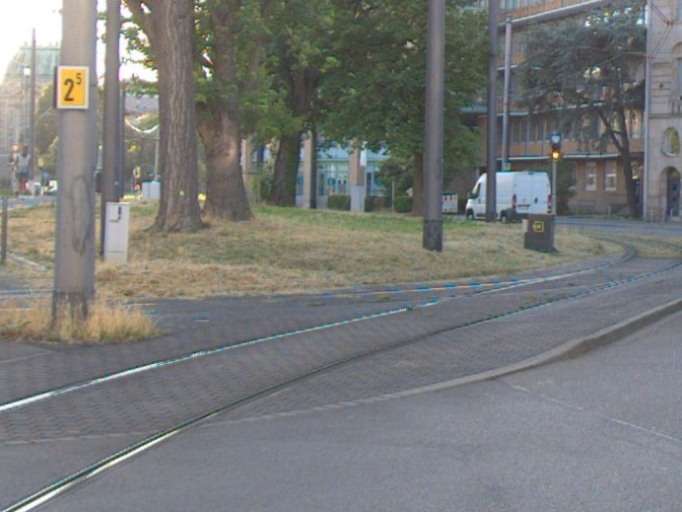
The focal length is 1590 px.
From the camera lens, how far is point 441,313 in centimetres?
2125

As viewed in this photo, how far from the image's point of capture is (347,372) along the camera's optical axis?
14.2 m

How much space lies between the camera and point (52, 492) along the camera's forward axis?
8.62m

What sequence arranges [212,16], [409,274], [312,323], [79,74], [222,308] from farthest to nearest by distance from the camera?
[212,16]
[409,274]
[222,308]
[312,323]
[79,74]

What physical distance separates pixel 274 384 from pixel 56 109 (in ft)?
13.9

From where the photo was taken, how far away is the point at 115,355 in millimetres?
15343

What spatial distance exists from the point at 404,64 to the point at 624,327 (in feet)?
131

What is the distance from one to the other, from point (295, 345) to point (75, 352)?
2.26m

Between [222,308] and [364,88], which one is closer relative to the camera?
[222,308]

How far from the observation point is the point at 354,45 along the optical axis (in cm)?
5779

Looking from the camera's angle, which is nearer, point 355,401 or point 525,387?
point 355,401

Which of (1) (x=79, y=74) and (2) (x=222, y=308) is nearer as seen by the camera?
(1) (x=79, y=74)

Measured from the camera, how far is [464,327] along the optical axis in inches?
745

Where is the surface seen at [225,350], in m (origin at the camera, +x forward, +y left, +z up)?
(16.09, 1.12, -0.89)

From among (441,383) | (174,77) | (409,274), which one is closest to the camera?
(441,383)

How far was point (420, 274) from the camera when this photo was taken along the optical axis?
27485 mm

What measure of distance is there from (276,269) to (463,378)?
1294 cm

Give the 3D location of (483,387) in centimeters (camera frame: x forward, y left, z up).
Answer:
(1300, -116, -102)

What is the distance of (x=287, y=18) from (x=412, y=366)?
23457mm

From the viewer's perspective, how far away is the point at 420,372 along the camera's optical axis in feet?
46.4

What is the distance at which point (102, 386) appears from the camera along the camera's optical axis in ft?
43.7

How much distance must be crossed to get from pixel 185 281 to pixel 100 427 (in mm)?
12893

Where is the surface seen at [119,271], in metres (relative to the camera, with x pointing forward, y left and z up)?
(24.50, 3.27, -0.21)
